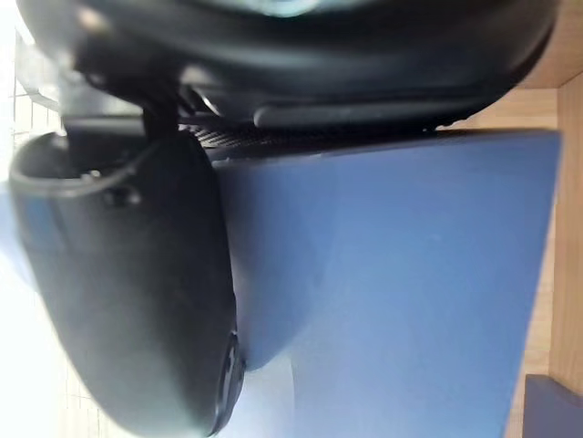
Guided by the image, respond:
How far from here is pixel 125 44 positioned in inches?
1.64

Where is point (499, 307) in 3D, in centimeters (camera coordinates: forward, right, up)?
(9.8, 7.2, -3.0)

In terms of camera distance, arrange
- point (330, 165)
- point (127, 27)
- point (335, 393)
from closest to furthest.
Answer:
point (127, 27)
point (330, 165)
point (335, 393)

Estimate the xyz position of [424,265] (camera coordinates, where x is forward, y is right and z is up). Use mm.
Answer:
(90, 42, -14)

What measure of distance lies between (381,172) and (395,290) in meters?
0.041

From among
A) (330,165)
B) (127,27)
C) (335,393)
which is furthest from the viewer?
(335,393)

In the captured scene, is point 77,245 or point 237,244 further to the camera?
point 237,244

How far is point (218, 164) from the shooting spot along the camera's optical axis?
6.9 centimetres

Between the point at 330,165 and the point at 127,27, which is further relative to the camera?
the point at 330,165

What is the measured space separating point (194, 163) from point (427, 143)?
0.058 meters

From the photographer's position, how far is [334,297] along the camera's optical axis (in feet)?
0.265

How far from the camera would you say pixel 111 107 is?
1.81 inches

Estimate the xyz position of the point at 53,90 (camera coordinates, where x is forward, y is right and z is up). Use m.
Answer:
(0.043, -0.039, 0.021)

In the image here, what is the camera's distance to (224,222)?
0.067 m

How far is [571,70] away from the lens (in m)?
0.436

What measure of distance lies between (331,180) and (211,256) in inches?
1.33

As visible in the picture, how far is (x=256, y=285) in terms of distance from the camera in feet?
0.245

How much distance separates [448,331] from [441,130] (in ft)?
0.229

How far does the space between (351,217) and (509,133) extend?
0.057 m

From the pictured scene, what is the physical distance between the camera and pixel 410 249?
3.39 inches

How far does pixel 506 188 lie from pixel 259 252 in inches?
3.06

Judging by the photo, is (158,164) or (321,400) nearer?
(158,164)

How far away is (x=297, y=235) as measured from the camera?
0.231ft
